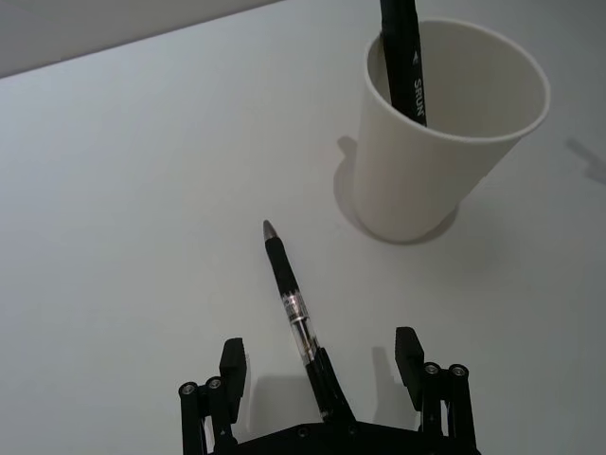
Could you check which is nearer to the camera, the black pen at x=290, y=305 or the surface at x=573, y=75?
black pen at x=290, y=305
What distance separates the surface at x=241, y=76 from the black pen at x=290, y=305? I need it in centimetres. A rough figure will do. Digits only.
22
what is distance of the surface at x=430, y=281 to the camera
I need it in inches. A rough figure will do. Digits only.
10
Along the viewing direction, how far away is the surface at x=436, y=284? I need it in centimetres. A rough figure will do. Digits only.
25
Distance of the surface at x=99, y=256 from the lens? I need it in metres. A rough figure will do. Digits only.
0.23
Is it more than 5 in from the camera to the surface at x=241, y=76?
yes
